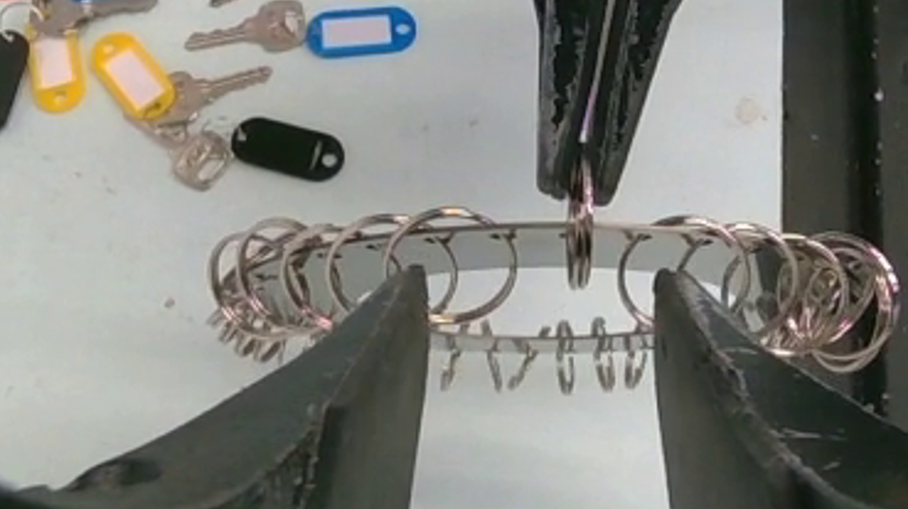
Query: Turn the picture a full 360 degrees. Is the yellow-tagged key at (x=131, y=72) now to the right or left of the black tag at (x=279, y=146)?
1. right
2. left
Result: 2
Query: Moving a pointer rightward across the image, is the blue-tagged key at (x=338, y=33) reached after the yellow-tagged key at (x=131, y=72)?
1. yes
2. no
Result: 1
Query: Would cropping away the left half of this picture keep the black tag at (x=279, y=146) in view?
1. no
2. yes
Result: 1
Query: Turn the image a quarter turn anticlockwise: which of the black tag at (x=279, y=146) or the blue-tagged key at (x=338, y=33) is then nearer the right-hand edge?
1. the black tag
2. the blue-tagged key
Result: 1
